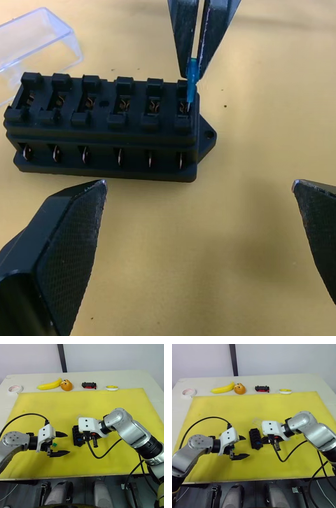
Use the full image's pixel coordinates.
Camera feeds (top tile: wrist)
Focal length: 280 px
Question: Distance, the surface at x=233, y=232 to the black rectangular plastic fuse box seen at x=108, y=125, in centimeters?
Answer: 7.2 centimeters

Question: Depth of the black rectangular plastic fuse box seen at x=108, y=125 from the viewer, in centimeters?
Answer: 12.1 centimeters

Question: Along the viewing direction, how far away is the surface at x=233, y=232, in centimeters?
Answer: 12.0 centimeters

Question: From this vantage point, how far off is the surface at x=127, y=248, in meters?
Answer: 0.119 meters

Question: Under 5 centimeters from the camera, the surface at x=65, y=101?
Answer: No

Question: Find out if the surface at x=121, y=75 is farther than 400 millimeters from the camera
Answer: No

